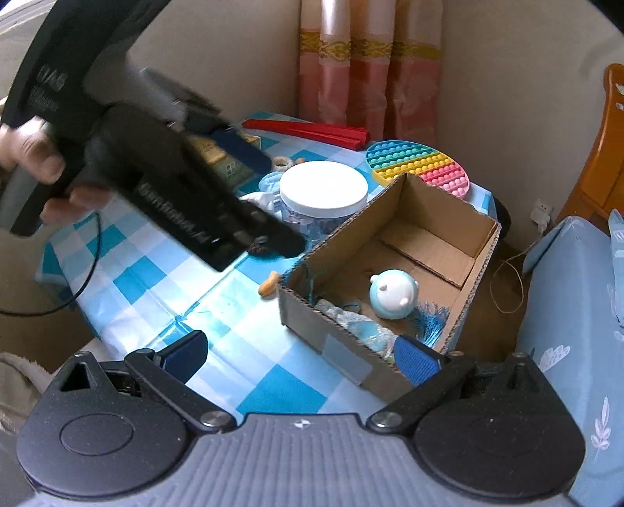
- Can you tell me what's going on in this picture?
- A gripper faces a table with a checked cloth, where various small items sit in and around an open box, while a hand on the left holds another black gripper-like device.
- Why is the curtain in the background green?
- It isn't green; the curtain is pink with a gold-patterned band.
- whats closer to the camera the surface at (290, 50) or the cardboard box at (302, 314)
Answer in JSON.
- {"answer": "cardboard box at (302, 314)"}
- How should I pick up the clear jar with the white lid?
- Grip it around the sides of its body rather than by the lid, in case the lid is loose.
